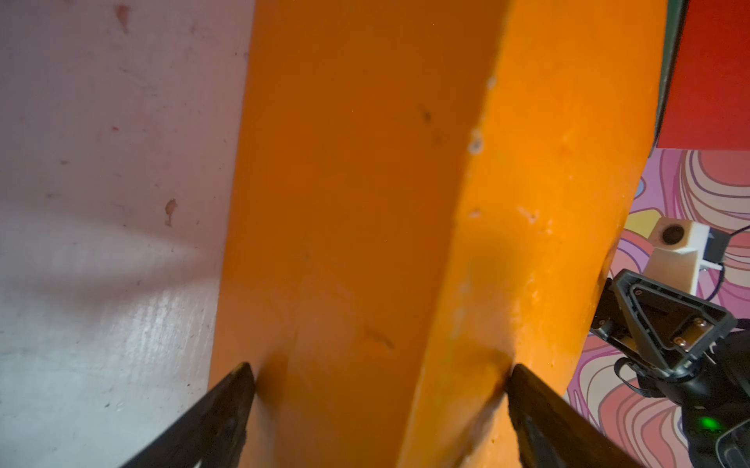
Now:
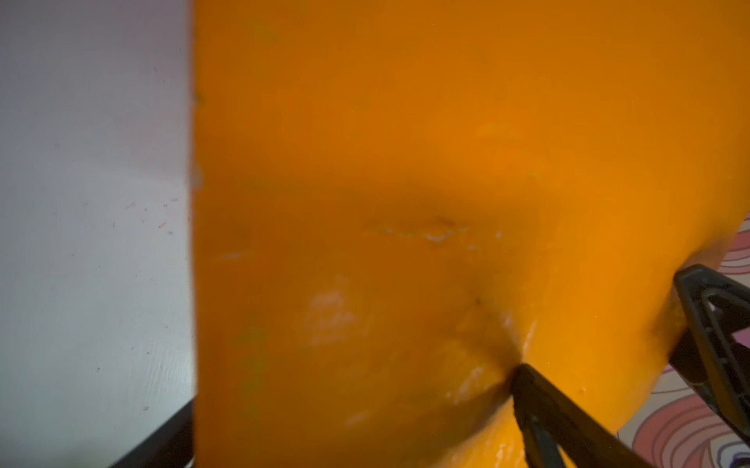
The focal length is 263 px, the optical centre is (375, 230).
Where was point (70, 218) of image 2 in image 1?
out of view
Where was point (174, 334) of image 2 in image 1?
[3, 416]
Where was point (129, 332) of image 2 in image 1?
out of view
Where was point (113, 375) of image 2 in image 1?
out of view
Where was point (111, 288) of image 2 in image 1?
out of view
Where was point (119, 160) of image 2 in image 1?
out of view
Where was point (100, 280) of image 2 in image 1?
out of view
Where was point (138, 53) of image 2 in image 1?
out of view
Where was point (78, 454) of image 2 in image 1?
out of view
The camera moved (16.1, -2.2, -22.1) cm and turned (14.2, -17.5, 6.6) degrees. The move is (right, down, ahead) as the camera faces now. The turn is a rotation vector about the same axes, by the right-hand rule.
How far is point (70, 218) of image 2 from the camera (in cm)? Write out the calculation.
Match in image 1: out of view, so can't triangulate
Depth by eye ≈ 28.7 cm
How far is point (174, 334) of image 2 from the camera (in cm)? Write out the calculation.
Match in image 1: (3, 416)
Lens distortion: small, but non-square pixels can throw off triangulation
Depth by eye ≈ 32.6 cm
